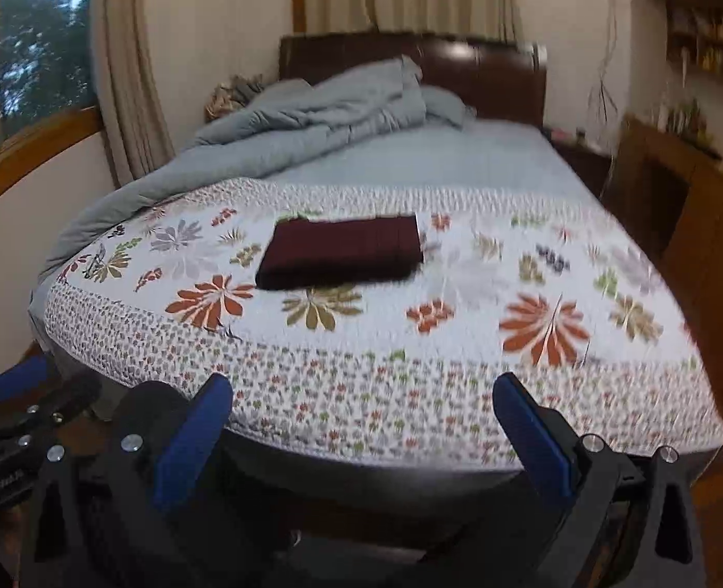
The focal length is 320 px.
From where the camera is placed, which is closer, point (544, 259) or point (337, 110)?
point (544, 259)

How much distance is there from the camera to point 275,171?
1069 millimetres

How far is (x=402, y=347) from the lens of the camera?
0.450 meters

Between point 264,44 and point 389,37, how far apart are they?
0.905 m

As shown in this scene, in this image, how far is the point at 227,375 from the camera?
1.413 feet

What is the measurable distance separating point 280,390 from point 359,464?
14.6cm

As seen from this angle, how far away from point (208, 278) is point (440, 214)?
1.795 ft

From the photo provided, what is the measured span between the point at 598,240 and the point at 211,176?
1.162m

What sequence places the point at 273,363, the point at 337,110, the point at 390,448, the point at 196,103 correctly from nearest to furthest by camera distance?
the point at 390,448 < the point at 273,363 < the point at 337,110 < the point at 196,103

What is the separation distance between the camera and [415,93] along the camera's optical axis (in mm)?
1349

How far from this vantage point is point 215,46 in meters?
1.508

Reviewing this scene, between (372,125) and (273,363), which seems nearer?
(273,363)

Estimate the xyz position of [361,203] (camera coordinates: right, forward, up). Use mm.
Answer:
(0, 842, 248)

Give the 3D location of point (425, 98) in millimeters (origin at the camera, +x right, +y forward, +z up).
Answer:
(336, 1410, 1024)

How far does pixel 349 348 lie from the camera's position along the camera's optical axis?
17.90 inches

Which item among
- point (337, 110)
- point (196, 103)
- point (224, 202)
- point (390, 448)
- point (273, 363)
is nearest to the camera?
point (390, 448)

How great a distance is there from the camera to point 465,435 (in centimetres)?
34.9

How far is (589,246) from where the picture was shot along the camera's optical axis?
0.602 metres

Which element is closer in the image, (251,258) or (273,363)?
(273,363)

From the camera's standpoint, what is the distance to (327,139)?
1169mm

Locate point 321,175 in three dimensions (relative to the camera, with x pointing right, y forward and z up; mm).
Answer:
(-139, 1024, 403)

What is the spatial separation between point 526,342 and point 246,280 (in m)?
0.507

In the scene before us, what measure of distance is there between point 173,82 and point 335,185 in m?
1.441
